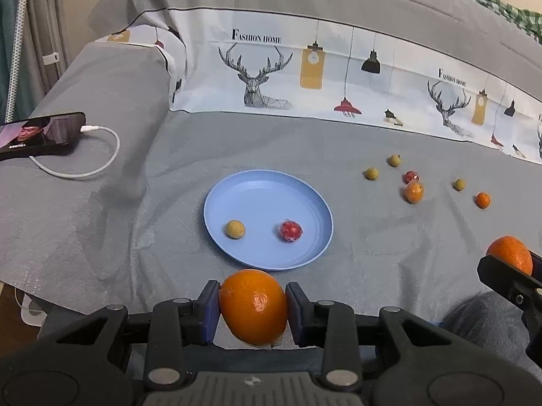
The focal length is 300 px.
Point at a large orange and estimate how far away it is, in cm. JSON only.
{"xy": [254, 306], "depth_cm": 12.7}
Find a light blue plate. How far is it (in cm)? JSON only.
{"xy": [260, 196], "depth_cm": 50.8}
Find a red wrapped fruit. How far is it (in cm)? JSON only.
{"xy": [290, 231], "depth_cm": 44.4}
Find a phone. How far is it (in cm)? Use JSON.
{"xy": [30, 135], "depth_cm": 29.5}
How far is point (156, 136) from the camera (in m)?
0.584
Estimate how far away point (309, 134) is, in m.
0.663
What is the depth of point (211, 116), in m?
0.675
